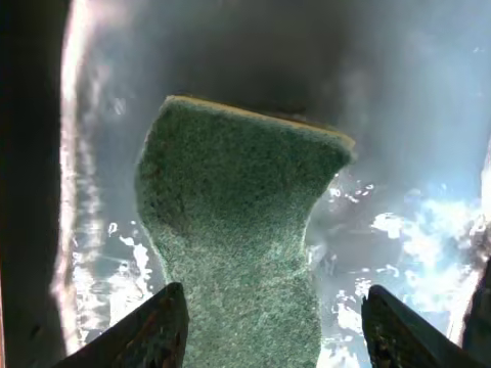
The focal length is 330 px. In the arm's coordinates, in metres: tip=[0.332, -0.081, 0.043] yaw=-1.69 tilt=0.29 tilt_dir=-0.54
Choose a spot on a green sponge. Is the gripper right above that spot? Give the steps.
Green sponge: at (232, 225)
Where the gripper would land: (262, 252)
Gap right in the picture ≈ -0.011 m
Gap up in the picture ≈ 0.012 m
Picture right, in the arm's axes = (cos(yaw), sin(yaw)) = (cos(-1.69), sin(-1.69)) = (-0.119, -0.993)
Picture up, in the arm's axes = (-sin(yaw), cos(yaw)) = (0.993, -0.119)
Move = gap right × picture right + gap up × picture up = -0.011 × (-0.119, -0.993) + 0.012 × (0.993, -0.119) = (0.013, 0.009) m
Target = tip + move = (0.332, -0.081) + (0.013, 0.009) = (0.345, -0.072) m
Length of the move = √(0.013² + 0.009²) = 0.016 m
Lined up (within 0.02 m)? 0.016 < 0.02, so yes
